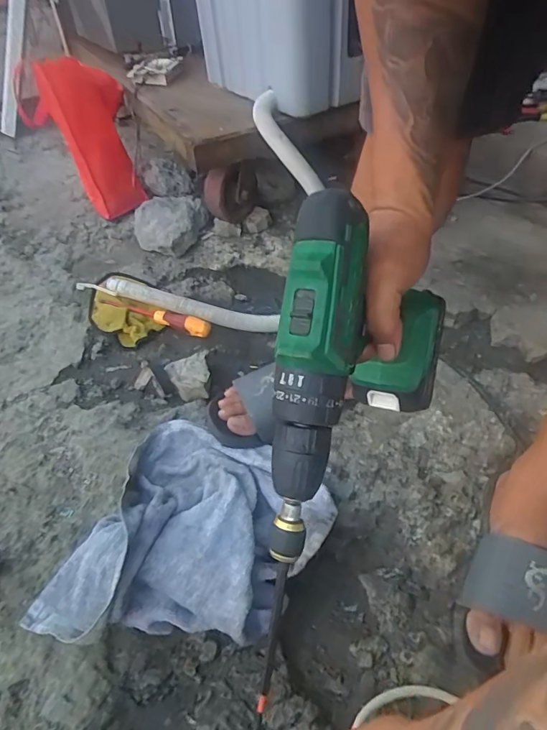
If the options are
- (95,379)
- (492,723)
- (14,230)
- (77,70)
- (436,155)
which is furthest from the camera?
(14,230)

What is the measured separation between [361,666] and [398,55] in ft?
1.79

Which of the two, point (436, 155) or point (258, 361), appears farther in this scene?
point (258, 361)

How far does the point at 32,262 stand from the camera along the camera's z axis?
1.03m

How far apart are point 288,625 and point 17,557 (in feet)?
1.10

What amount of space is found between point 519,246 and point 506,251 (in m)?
0.04

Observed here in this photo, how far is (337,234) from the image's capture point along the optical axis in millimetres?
280

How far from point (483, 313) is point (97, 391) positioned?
0.67 meters

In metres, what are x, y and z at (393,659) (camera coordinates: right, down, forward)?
(0.122, 0.300, 0.470)

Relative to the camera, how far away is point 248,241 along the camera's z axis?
104.4cm

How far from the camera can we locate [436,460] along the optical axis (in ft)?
2.12

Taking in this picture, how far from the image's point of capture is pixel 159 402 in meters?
0.75

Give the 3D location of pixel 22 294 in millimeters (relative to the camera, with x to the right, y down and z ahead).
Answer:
(-513, -145, 945)

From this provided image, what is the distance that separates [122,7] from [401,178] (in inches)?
47.21

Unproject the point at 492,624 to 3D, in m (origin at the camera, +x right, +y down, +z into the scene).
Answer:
(0.213, 0.253, 0.451)

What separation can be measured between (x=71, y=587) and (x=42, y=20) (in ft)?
5.39

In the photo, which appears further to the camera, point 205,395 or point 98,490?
point 205,395

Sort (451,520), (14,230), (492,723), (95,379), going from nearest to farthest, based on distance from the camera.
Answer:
(492,723), (451,520), (95,379), (14,230)

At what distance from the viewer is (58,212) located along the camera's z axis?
3.928 feet

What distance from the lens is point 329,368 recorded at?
28.2 centimetres

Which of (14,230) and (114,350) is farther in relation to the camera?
(14,230)

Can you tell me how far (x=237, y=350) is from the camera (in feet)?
2.75

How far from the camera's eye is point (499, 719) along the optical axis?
8.19 inches
